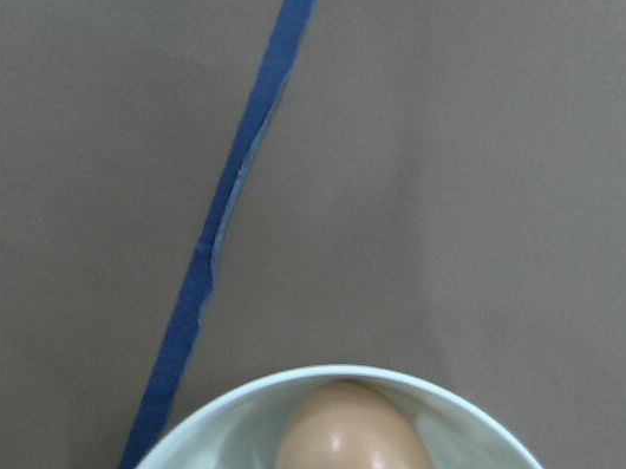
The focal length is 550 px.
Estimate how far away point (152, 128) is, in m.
0.178
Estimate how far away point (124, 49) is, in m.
0.178
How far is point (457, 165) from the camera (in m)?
0.178
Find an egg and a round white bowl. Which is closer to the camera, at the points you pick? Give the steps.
Egg: at (349, 438), depth ≈ 14.8 cm
Round white bowl: at (226, 442), depth ≈ 17.1 cm
Comparison: 14.8 < 17.1
Closer to the camera: egg
